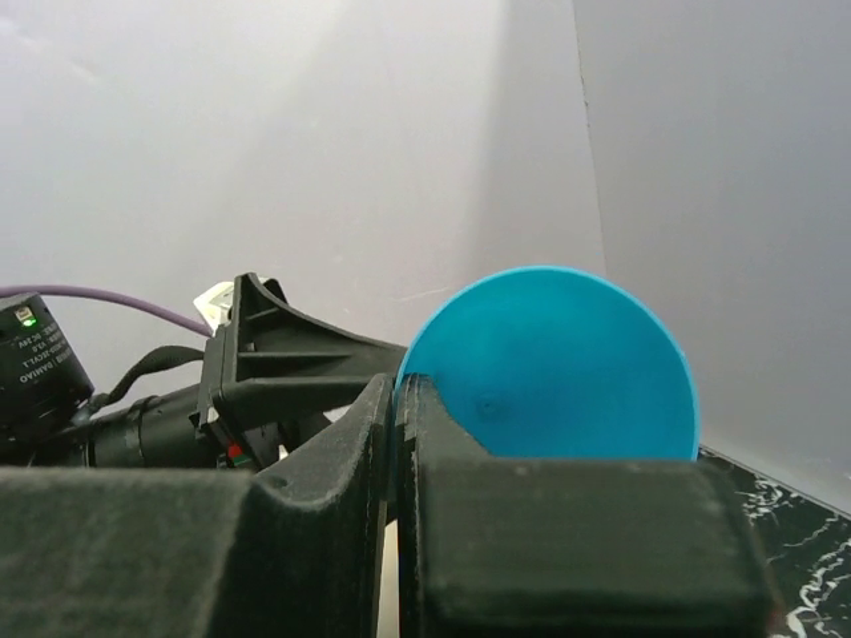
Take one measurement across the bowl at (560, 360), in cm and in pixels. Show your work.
Actual size ≈ 7.6 cm
Edge pixels: (405, 359), (688, 364)
Apparent size = √((688 − 405)² + (364 − 359)²) = 283 px
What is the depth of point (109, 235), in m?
0.548
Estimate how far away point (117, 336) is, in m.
0.573
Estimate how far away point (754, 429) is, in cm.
72.4
